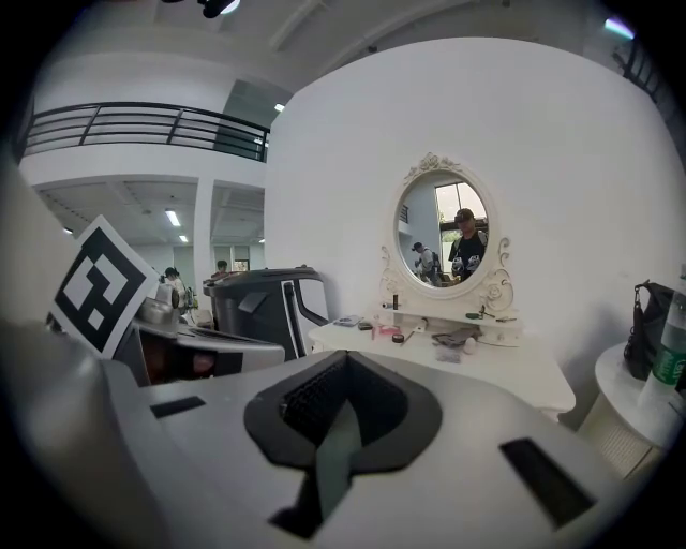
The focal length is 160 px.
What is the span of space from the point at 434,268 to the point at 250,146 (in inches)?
131.17

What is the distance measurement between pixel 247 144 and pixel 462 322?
360.3 cm

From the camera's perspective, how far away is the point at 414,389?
0.186ft

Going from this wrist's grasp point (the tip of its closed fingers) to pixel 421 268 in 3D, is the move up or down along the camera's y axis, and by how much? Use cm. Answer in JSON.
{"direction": "up", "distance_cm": 8.3}

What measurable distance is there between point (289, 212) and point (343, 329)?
1.432 metres

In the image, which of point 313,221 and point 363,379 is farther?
point 313,221

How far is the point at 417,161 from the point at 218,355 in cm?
99.7

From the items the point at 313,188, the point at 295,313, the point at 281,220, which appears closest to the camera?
the point at 295,313

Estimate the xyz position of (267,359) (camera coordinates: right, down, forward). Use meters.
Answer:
(-0.064, 0.069, 0.115)

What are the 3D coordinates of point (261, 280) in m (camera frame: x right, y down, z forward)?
(-0.426, 0.030, 0.759)

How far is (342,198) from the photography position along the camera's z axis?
109.9 centimetres

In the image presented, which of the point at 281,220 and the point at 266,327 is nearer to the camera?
the point at 266,327

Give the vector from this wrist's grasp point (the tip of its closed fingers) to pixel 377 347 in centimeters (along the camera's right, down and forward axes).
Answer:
(12.6, 22.3, 46.8)

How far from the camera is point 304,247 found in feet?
4.833

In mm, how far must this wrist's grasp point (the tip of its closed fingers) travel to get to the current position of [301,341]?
892

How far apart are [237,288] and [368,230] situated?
2.569ft

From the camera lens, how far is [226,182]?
1.854 meters

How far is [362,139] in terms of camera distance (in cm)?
92.3

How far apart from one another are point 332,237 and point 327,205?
273 mm

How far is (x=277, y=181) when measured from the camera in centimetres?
190.1

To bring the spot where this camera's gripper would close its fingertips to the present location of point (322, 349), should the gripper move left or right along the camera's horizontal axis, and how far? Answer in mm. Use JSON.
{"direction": "left", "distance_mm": 107}

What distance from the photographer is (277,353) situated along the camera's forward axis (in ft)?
0.413

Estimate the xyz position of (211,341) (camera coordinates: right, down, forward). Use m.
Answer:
(-0.091, 0.045, 0.087)

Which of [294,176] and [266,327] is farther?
[294,176]

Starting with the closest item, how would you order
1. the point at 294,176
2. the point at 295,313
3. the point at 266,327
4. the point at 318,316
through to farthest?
1. the point at 266,327
2. the point at 295,313
3. the point at 318,316
4. the point at 294,176

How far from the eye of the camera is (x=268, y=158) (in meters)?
2.162

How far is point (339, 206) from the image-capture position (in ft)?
3.700
